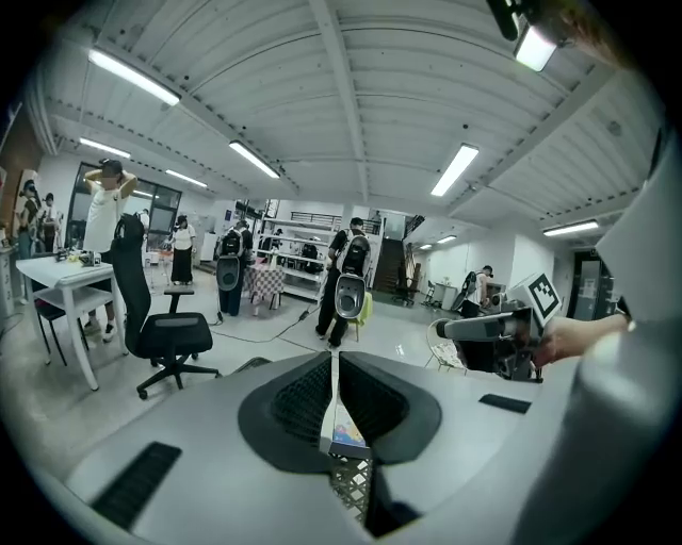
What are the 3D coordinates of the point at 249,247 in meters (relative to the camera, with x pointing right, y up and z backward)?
(-1.263, 0.372, -2.161)

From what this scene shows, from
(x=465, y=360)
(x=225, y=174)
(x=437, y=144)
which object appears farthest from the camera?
(x=225, y=174)

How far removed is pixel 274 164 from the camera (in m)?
2.79

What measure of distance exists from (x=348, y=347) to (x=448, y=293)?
383.6 cm

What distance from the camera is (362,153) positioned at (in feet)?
6.63

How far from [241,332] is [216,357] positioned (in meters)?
0.56

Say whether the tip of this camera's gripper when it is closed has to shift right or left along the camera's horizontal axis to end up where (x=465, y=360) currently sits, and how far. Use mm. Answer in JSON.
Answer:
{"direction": "right", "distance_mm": 197}

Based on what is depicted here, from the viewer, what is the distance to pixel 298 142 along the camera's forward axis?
2094 millimetres

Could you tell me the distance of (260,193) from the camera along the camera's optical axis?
4.20 m

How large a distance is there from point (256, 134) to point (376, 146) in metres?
1.88

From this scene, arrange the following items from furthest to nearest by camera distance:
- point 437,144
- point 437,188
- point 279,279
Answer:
point 279,279
point 437,188
point 437,144

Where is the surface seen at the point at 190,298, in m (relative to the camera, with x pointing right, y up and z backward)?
(-2.557, -0.452, -2.211)

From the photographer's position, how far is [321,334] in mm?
2081

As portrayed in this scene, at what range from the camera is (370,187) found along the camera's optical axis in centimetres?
332.5

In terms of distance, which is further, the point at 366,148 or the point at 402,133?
the point at 366,148

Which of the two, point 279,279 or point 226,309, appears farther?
point 279,279

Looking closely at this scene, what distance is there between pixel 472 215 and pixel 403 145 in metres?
2.63

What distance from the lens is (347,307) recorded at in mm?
1799

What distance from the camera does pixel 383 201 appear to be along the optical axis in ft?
11.79

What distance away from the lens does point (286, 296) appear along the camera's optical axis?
3.61m

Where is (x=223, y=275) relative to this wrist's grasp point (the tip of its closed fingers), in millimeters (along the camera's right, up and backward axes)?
(-1520, 22, -1775)

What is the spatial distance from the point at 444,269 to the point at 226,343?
598.5 centimetres

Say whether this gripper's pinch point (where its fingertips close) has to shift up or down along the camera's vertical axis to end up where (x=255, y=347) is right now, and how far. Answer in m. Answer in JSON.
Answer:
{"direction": "down", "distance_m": 0.791}

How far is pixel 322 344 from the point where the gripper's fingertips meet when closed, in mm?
2049

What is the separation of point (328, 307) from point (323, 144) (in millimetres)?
2445

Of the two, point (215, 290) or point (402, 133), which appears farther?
point (215, 290)

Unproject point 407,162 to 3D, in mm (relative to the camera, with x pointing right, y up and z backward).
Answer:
(1129, 1759, -2122)
